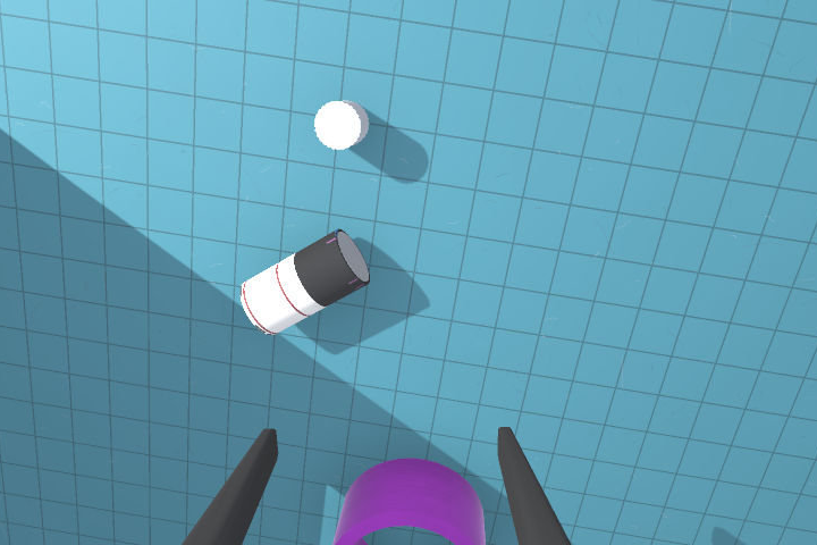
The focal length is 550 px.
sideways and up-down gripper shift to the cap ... 1.1 in left, 3.4 in up
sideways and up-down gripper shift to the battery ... 1.9 in left, 0.4 in up
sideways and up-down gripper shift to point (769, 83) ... 7.0 in right, 4.2 in up
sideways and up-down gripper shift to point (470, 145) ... 1.4 in right, 3.0 in up
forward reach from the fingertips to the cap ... 5.0 in
